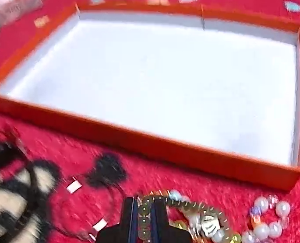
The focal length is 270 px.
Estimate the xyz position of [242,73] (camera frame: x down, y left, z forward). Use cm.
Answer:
(-4.7, -8.8, 24.4)

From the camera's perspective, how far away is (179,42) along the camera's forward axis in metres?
0.292

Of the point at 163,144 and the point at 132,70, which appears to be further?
the point at 132,70

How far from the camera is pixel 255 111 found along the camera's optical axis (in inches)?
8.32

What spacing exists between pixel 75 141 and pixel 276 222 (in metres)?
0.165

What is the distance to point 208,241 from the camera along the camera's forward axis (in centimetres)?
14.7

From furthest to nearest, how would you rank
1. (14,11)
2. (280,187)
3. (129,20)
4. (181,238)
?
(14,11), (129,20), (280,187), (181,238)

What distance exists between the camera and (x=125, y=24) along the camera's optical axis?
0.339 meters

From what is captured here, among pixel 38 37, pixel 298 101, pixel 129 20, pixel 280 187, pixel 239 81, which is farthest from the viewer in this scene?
pixel 129 20

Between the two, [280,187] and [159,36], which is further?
[159,36]

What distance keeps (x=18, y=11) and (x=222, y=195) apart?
497 millimetres

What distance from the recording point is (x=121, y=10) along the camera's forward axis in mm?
332

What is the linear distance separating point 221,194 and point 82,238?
96mm

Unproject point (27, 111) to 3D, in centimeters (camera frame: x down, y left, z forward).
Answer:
(-1.0, 11.2, 22.8)

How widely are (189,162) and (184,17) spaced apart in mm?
198

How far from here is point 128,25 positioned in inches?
13.24

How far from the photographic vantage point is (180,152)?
176 millimetres

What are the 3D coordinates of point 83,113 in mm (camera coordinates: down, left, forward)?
(-8, 60, 239)

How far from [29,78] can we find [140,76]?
0.447ft

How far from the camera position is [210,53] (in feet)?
0.892

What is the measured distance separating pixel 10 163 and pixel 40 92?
3.59 inches

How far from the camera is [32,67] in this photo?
0.307 metres

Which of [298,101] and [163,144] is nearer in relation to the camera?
[163,144]
